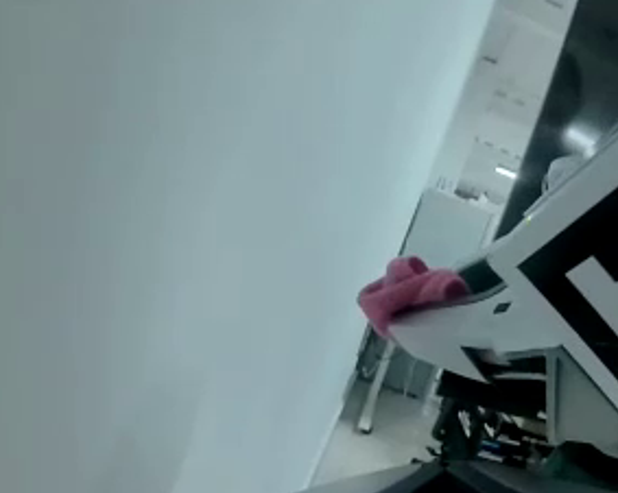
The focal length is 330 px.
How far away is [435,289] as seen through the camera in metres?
0.157

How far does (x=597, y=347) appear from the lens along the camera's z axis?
0.235ft

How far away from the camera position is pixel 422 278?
0.542ft

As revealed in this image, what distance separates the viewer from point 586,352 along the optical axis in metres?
0.074

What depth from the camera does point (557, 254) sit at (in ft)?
0.252

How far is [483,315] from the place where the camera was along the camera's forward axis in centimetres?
12.3
